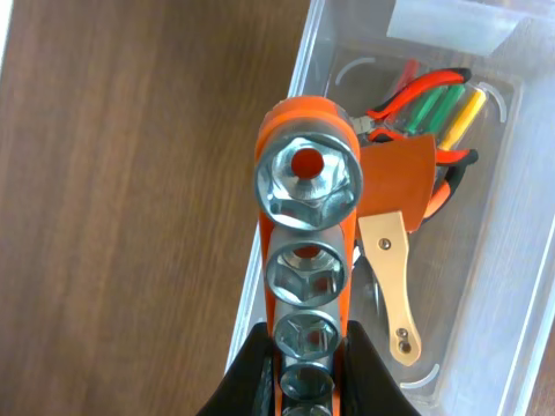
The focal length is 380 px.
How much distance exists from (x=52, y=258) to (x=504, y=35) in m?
0.427

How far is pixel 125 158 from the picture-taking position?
35.9 cm

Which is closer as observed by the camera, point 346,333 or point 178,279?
point 346,333

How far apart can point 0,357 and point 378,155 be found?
1.343ft

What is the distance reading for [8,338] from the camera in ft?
1.271

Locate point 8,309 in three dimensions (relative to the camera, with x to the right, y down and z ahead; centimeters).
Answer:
(-26.0, 9.9, 38.6)

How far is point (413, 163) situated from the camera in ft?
0.889

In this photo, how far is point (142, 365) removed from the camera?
365 millimetres

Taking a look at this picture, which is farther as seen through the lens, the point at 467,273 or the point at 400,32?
the point at 467,273

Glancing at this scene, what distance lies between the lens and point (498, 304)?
305 millimetres

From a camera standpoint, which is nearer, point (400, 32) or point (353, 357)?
point (353, 357)

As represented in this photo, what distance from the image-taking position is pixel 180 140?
1.147 ft

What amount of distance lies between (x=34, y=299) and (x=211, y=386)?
0.627ft

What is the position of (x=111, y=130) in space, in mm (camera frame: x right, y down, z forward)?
(-152, -72, 361)

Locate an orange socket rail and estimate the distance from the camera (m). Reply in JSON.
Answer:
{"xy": [308, 108], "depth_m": 0.067}

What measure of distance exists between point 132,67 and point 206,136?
0.310 feet

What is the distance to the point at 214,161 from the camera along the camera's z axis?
0.345 m

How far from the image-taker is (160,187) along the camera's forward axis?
0.355 meters
